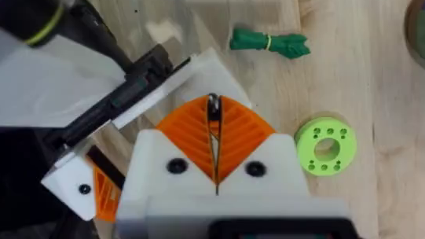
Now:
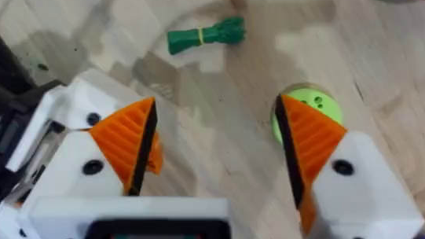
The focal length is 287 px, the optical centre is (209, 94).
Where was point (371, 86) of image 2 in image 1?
[384, 132]
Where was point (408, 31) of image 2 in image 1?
out of view
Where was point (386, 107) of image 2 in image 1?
[388, 153]
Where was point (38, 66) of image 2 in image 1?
hidden
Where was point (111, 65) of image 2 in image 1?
[166, 39]
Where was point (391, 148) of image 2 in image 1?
[378, 188]
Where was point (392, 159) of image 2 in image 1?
[376, 197]
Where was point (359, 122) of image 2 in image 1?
[363, 159]
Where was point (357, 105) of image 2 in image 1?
[366, 144]
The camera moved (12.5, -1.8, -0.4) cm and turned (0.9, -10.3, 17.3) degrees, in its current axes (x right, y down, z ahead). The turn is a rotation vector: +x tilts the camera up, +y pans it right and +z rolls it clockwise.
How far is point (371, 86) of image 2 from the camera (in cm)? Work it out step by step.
Same point in image 1: (384, 132)
Lens distortion: small
Corrected for the turn = (384, 132) rotated by (-0.9, 10.3, -17.3) degrees = (469, 72)
Parallax in x = 469 - 371 = 98 px
Pixels from centre = 469 - 209 = 260 px
Depth = (focal length * move right - pixels from centre * move ahead) / parallax = (287 * 12.5 - 260 * (-0.4)) / 98 = (3587.5 - (-104)) / 98 = 3691.5 / 98 = 37.7 cm
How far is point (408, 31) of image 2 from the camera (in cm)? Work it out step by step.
Same point in image 1: out of view, so can't triangulate
Depth by eye ~ 36.2 cm
